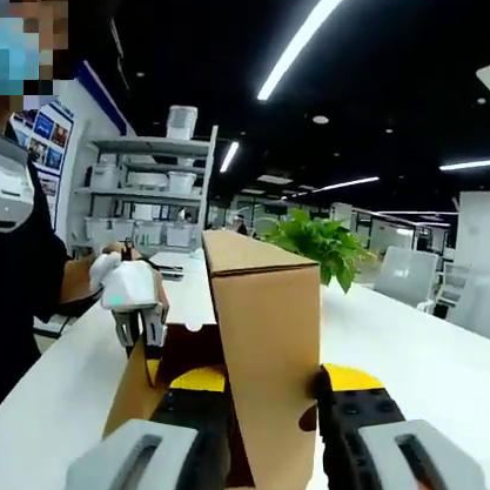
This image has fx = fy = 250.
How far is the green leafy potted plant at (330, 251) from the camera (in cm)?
78.9
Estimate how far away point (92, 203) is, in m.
2.411
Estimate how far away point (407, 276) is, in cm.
155.6
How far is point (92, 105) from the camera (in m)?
1.739
